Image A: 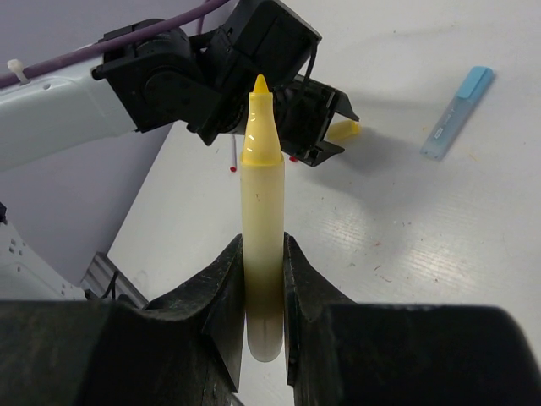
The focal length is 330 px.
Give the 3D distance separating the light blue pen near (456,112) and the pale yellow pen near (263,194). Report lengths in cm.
35.0 centimeters.
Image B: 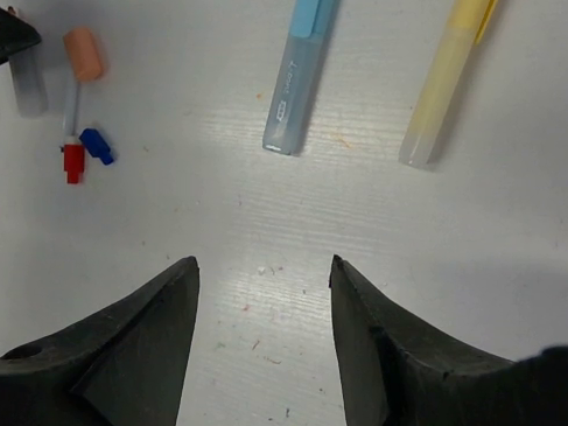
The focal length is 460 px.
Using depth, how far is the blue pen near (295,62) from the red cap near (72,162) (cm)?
21.7 centimeters.
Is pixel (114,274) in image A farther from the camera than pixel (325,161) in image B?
Yes.
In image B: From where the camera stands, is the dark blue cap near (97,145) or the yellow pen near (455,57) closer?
The yellow pen.
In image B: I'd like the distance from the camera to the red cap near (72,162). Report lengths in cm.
38.6 centimeters.
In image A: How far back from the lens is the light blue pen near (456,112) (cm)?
37.0 centimeters.
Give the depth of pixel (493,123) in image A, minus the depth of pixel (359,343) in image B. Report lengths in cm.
26.0 centimeters.
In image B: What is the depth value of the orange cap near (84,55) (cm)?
36.4 centimeters.
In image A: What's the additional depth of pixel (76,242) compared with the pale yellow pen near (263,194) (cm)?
65.6 centimeters.
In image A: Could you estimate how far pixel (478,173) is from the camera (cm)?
34.4 centimeters.
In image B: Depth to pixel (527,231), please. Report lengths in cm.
25.2 centimeters.
